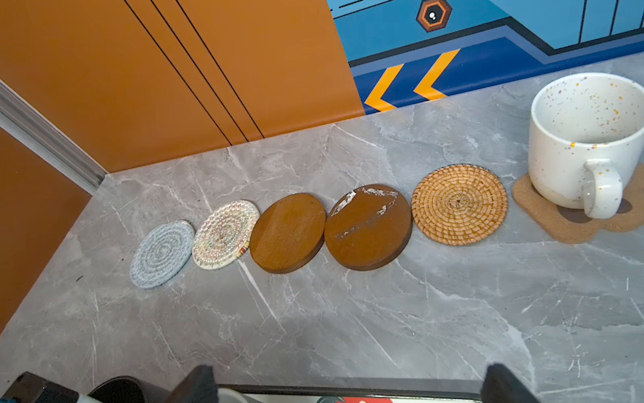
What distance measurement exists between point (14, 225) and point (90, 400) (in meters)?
0.584

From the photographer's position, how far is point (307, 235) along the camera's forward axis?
436mm

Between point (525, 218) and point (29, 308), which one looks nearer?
point (525, 218)

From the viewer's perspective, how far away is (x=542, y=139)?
0.283m

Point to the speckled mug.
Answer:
[585,140]

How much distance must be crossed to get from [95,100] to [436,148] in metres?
0.604

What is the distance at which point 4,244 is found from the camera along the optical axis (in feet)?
2.128

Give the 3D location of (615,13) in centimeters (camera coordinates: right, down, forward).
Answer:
(38.6, -23.0, 40.3)

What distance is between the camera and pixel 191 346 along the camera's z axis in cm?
42.3

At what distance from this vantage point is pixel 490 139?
0.420m

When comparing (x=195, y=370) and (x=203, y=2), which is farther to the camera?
(x=203, y=2)

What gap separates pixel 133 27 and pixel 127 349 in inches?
16.66

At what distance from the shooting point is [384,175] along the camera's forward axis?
17.97 inches

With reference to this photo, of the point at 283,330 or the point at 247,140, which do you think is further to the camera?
the point at 247,140

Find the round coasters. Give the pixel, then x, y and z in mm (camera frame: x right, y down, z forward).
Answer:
[288, 233], at (-42, 37, 450)

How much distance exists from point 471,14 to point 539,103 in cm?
20.1

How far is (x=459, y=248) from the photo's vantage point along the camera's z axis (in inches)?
13.97

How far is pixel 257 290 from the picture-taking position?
43.1 centimetres

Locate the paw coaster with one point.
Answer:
(627, 213)

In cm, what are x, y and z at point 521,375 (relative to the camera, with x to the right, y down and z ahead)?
(16.6, 13.5, 27.2)
